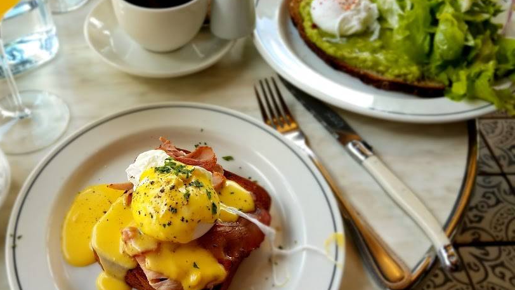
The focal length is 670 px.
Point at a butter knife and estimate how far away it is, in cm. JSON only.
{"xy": [380, 174], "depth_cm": 49.1}
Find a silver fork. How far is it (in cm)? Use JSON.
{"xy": [356, 222], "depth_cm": 46.0}
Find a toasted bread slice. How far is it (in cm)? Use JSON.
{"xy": [349, 68], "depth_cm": 58.9}
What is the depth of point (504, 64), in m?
0.558
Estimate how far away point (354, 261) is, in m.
0.450
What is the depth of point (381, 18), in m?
0.639
